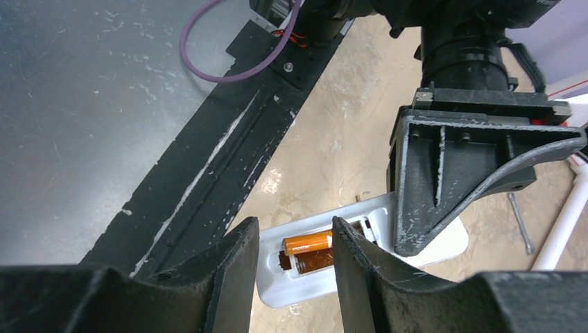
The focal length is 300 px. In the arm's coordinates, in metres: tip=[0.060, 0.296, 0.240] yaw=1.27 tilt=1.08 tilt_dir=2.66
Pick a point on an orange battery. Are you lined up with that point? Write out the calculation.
Orange battery: pixel (307, 243)
Spot straight below the gripper: (271, 228)
Offset right in the picture ≈ 0.018 m
Offset up in the picture ≈ -0.009 m
Picture right, in the arm's axes = (cos(yaw), sin(yaw)) = (cos(1.27), sin(1.27)) = (0.296, 0.955)
Picture up, in the arm's axes = (-sin(yaw), cos(yaw)) = (-0.955, 0.296)
Move = offset right × picture right + offset up × picture up = 0.018 × (0.296, 0.955) + (-0.009) × (-0.955, 0.296) = (0.014, 0.015) m
Target = tip + move = (0.060, 0.296) + (0.014, 0.015) = (0.074, 0.311) m
Distance to move = √(0.014² + 0.015²) = 0.021 m
Lined up (within 0.02 m)? 0.021 ≥ 0.02, so no
